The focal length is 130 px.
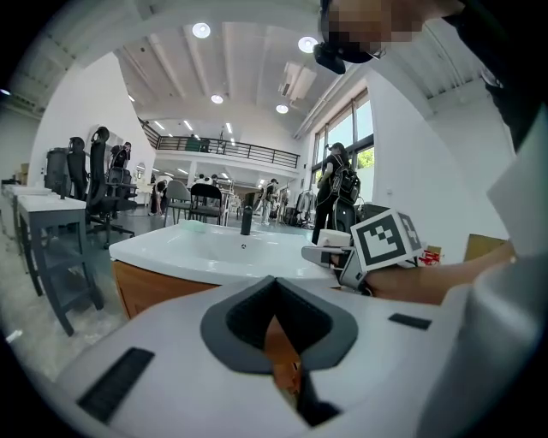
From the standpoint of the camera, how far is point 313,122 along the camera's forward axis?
484.2 centimetres

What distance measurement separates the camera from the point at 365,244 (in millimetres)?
140

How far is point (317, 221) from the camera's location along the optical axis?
4.687 feet

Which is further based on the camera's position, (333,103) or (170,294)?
(333,103)

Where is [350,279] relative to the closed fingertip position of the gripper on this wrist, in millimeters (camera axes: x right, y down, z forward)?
(100, 35, 45)

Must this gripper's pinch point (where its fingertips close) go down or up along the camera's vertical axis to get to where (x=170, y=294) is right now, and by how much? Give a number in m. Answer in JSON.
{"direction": "down", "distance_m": 0.096}

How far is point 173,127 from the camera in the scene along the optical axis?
458.2 centimetres

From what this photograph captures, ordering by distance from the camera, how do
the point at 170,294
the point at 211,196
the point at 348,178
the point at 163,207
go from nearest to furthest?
the point at 170,294 < the point at 348,178 < the point at 211,196 < the point at 163,207

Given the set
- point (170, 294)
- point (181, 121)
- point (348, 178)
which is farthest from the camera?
point (181, 121)

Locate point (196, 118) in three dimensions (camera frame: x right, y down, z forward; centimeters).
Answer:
(-364.5, -465.7, 468.5)

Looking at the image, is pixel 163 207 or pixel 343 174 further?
pixel 163 207

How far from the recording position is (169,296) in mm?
185

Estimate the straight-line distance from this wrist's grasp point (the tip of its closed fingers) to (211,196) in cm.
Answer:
175.7

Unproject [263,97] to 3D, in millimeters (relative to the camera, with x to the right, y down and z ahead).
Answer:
(-460, -5294, 4478)

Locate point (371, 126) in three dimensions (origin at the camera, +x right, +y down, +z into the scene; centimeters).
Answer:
(247.9, -231.4, 241.9)

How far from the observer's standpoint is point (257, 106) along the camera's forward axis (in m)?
5.07

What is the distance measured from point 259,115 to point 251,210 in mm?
6828

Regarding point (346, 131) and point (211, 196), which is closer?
point (211, 196)

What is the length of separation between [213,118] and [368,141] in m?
6.33

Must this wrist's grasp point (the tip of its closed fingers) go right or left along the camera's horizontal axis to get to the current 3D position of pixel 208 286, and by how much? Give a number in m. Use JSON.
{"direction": "left", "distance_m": 0.127}

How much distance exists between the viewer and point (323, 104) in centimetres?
371.5

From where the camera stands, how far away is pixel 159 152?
440.0 cm

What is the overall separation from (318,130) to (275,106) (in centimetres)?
230.4

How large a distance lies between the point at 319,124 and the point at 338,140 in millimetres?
1577

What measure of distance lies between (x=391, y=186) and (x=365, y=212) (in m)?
1.09

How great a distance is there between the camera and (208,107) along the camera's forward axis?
15.165 feet
